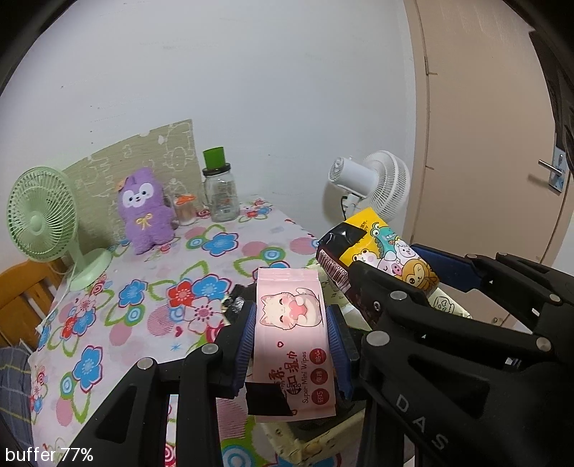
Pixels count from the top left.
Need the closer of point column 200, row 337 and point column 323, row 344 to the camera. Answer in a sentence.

The closer one is point column 323, row 344.

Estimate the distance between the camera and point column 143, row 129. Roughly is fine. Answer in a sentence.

The depth is 43 centimeters.

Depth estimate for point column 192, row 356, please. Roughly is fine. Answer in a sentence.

It's 7 centimeters away.

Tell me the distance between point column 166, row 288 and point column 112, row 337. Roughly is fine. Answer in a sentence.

My estimate is 14 centimeters.

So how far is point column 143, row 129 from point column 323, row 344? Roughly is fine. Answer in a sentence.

That's roughly 65 centimeters.

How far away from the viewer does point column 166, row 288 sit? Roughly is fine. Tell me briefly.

35 centimeters.

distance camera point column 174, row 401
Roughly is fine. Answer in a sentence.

I'd say 18 centimeters.

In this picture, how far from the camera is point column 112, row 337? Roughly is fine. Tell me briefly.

26 centimeters, roughly.

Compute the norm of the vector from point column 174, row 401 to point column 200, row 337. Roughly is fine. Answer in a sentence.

They're about 11 centimeters apart.

